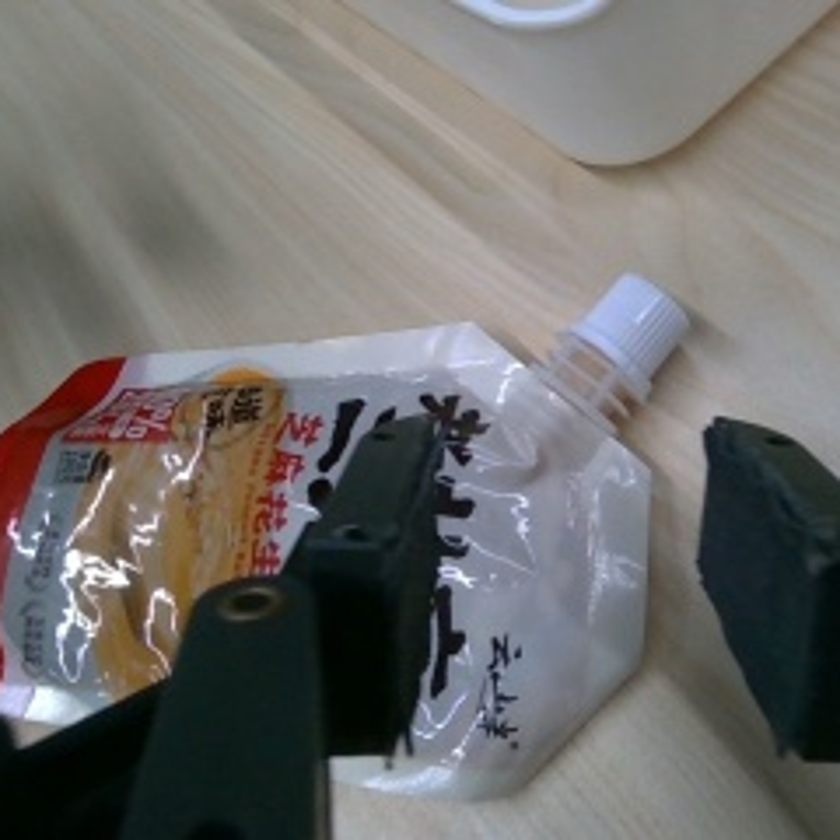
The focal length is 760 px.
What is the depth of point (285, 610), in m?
0.067
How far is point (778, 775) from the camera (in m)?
0.120
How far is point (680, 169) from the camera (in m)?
0.175
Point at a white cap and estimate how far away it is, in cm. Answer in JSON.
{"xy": [635, 327], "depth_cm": 14.2}
